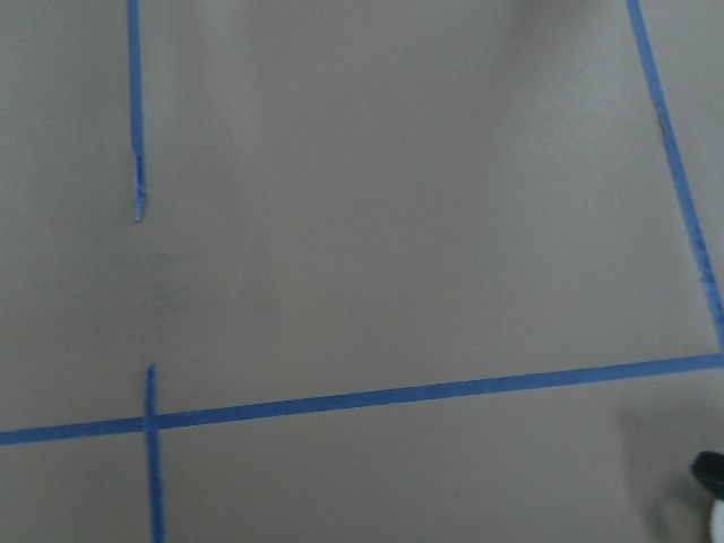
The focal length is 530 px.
What is the depth value of the spot at (125, 429)? No need to be exact.
Answer: approximately 379 millimeters
Looking at this photo, what's the depth of the spot at (24, 74)? No need to be exact.
Answer: approximately 442 millimeters
Tell me the distance between the spot at (24, 74) and the spot at (533, 251). No need to be exact.
Answer: approximately 441 millimeters
